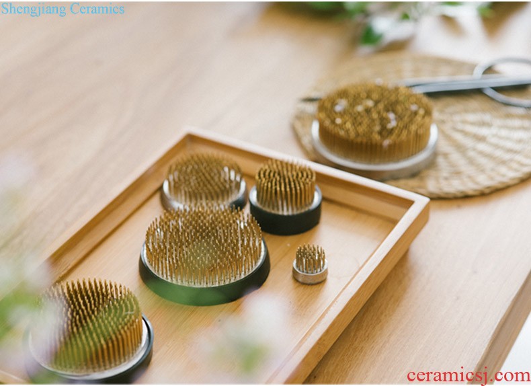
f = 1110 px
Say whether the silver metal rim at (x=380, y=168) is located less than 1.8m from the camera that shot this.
Yes
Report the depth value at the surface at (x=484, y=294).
0.712m
